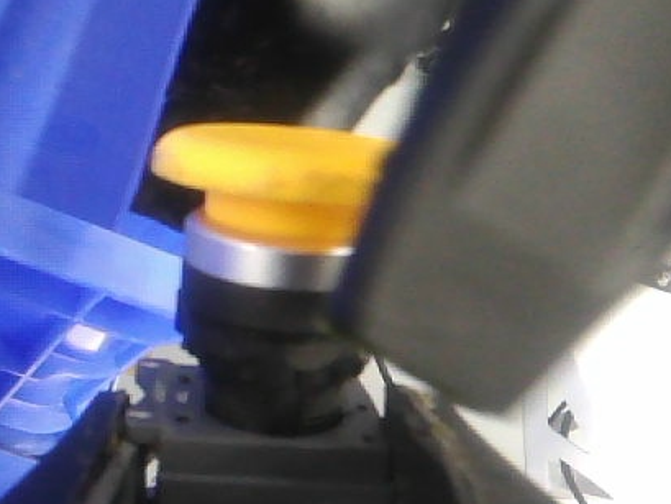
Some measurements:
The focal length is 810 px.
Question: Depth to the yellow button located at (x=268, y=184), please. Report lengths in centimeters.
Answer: 9.5 centimeters

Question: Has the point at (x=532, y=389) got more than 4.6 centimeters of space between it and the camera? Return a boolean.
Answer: true

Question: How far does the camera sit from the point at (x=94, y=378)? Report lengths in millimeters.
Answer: 245 millimeters

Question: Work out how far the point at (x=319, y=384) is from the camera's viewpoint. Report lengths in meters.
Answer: 0.104 meters

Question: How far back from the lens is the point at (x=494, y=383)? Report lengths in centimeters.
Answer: 9.3 centimeters

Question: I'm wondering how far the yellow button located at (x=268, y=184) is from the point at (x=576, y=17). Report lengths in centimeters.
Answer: 3.7 centimeters

